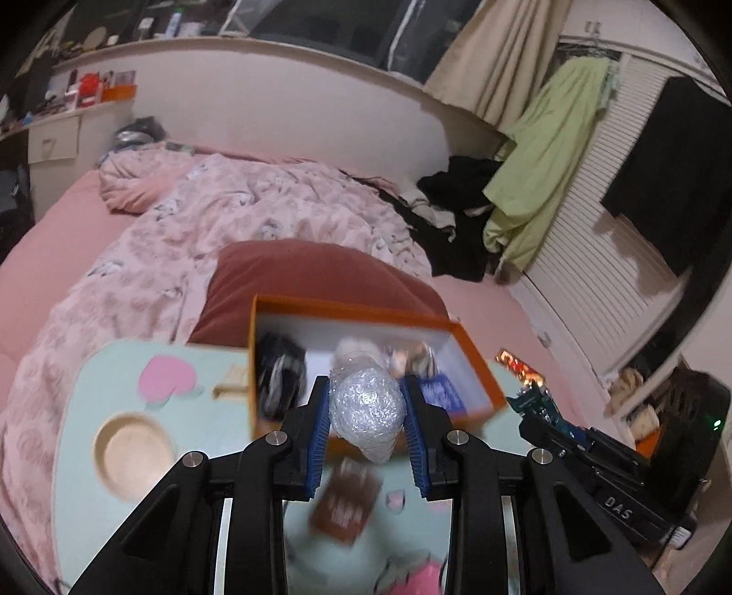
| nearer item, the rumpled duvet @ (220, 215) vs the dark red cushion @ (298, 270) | The dark red cushion. |
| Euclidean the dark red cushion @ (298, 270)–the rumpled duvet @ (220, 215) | 0.36 meters. |
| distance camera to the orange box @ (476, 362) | 0.29 meters. |
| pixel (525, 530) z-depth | 0.05 meters. |
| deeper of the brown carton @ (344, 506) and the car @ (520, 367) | The car. |
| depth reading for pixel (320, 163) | 1.05 meters. |
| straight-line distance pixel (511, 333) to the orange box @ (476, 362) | 0.64 meters. |
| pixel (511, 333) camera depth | 0.83 meters. |
